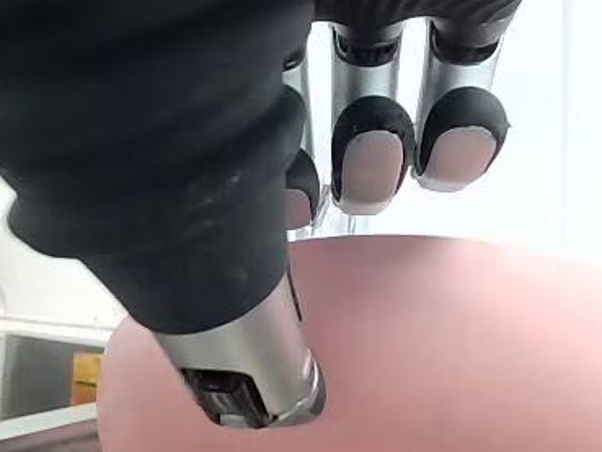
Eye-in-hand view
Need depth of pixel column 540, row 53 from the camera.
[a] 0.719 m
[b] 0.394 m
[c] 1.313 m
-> b
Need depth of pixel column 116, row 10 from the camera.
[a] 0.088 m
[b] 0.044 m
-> b
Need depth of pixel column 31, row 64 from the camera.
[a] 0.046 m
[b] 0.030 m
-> a
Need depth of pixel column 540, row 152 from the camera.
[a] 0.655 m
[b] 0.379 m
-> b
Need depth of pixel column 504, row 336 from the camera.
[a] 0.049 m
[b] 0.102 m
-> b
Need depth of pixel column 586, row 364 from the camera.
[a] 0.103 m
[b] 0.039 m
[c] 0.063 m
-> a
